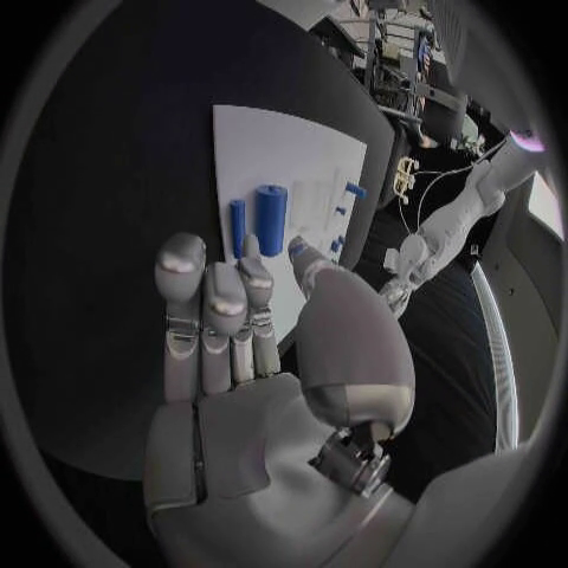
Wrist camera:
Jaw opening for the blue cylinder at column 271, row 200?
3.0cm
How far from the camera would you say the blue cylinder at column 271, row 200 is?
14.7cm
